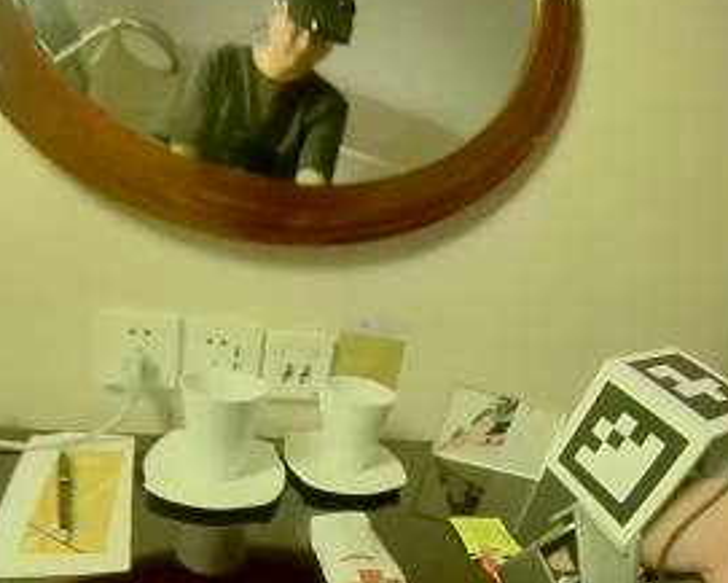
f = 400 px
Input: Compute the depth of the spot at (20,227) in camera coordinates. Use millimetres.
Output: approx. 371 millimetres
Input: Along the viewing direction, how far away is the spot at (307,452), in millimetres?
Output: approx. 442 millimetres
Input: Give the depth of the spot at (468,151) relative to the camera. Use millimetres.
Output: approx. 542 millimetres
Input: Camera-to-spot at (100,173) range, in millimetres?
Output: approx. 384 millimetres
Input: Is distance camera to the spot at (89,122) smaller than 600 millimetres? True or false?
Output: true
